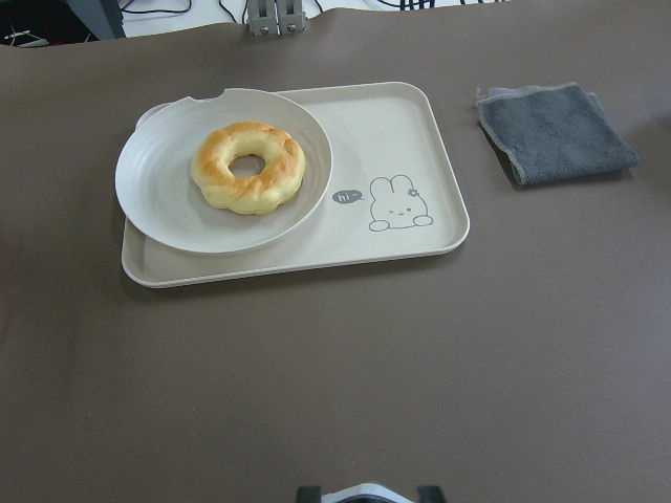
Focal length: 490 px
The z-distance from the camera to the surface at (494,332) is 15.5 inches.
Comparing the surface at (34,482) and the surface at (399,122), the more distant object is the surface at (399,122).
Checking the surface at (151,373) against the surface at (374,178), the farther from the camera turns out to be the surface at (374,178).
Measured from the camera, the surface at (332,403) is 14.3 inches away.
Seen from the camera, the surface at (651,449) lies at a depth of 13.7 inches.
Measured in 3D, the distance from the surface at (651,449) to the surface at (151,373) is 14.7 inches.
